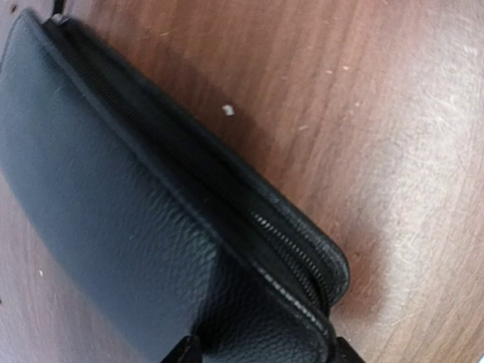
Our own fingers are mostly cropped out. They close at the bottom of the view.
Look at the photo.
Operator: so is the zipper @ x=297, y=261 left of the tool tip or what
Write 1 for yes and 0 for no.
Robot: 0
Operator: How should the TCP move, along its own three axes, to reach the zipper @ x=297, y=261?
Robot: right: 0.011 m, then up: 0.033 m, then forward: 0.013 m
